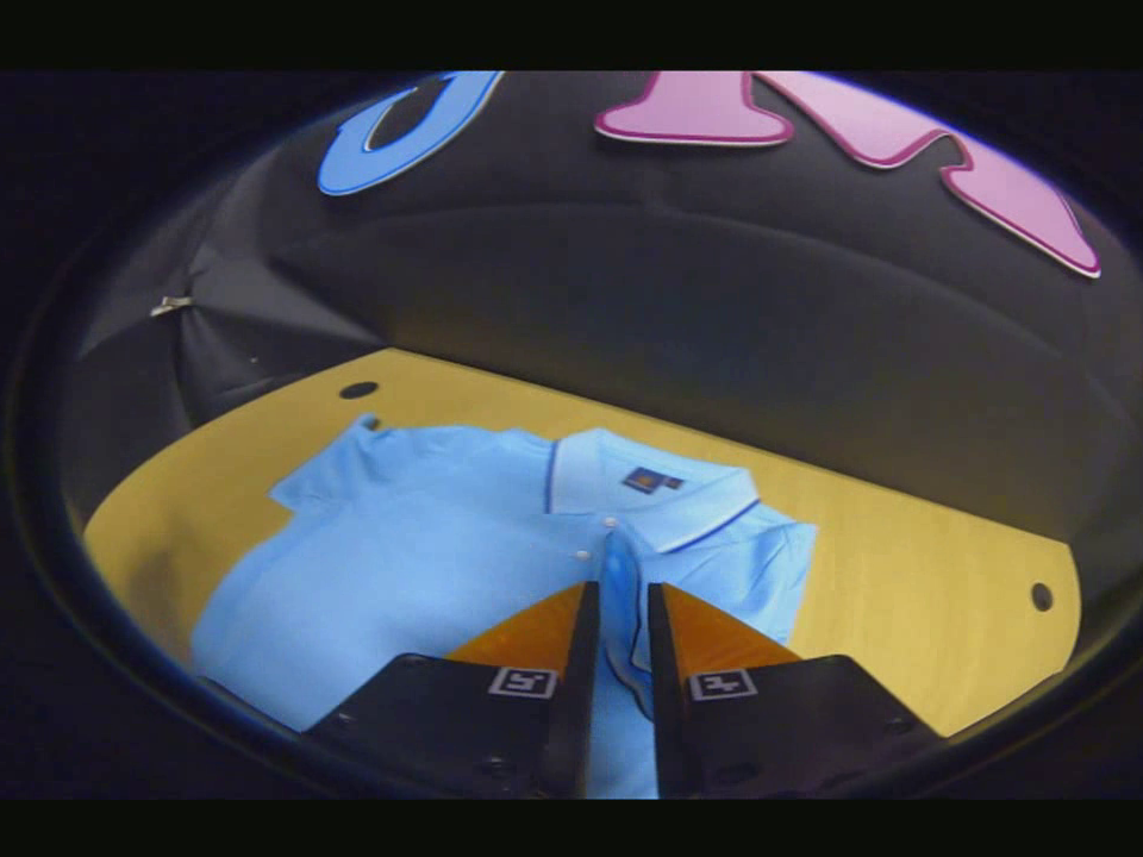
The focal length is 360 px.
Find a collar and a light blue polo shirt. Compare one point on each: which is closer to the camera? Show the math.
Collar: pixel (675, 519), depth ~ 26.6 cm
Light blue polo shirt: pixel (458, 519), depth ~ 24.0 cm
Comparison: 24.0 < 26.6
Closer to the camera: light blue polo shirt
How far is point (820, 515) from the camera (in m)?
0.29
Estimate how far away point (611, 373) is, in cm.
36.7
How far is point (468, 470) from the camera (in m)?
0.28
